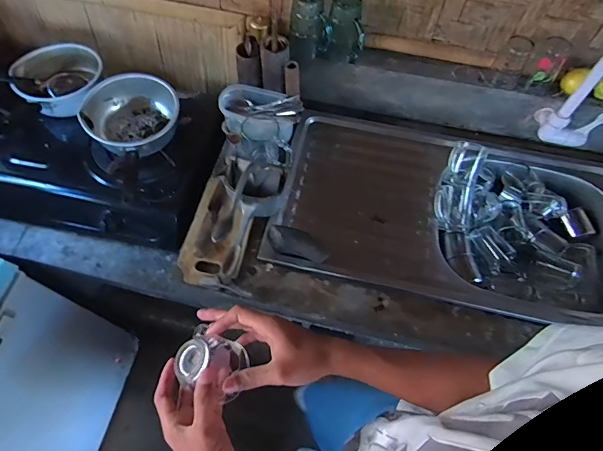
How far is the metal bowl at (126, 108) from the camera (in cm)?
84.9
